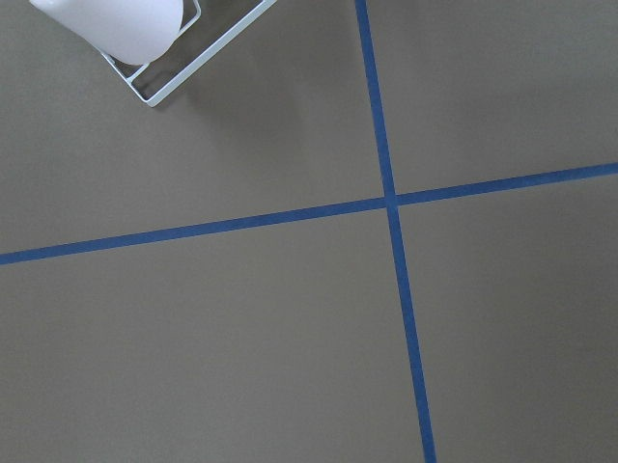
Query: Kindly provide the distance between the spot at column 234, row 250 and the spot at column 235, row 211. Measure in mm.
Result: roughly 35 millimetres
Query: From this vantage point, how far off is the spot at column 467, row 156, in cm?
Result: Roughly 39.4 centimetres.
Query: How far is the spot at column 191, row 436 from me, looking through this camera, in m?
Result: About 0.401 metres.
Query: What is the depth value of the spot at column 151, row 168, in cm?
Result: 41.0 centimetres or so.
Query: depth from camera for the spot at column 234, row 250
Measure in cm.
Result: The depth is 40.3 centimetres.
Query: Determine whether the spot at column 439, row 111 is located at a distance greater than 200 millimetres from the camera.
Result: Yep.
